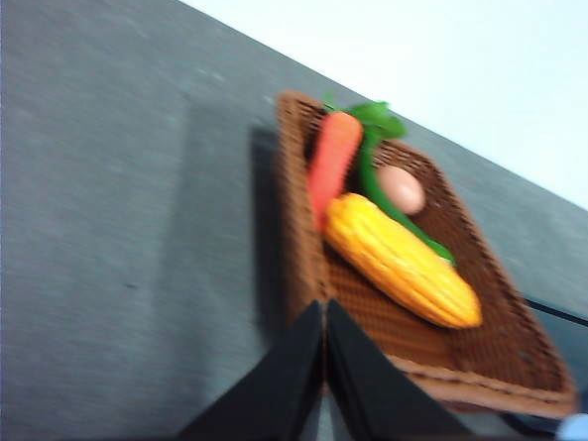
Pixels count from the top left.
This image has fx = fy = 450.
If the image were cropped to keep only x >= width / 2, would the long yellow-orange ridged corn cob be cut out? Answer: no
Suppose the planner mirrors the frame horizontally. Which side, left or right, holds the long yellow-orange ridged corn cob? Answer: left
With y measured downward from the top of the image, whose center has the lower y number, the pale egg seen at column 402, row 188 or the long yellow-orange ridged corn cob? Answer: the pale egg
